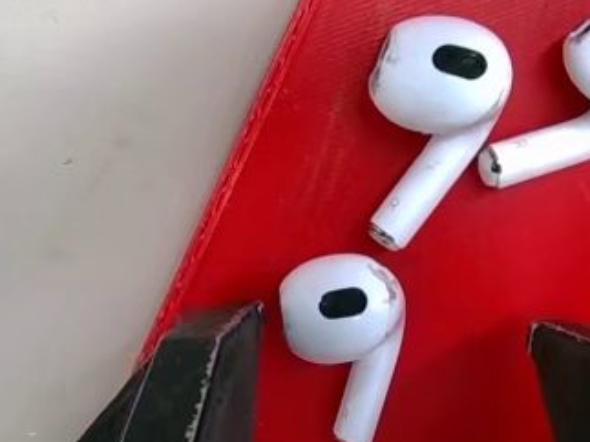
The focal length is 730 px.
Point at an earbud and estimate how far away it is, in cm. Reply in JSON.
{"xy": [344, 304], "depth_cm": 9.1}
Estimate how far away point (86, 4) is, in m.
0.093
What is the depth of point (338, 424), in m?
0.103
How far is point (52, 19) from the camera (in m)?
0.093
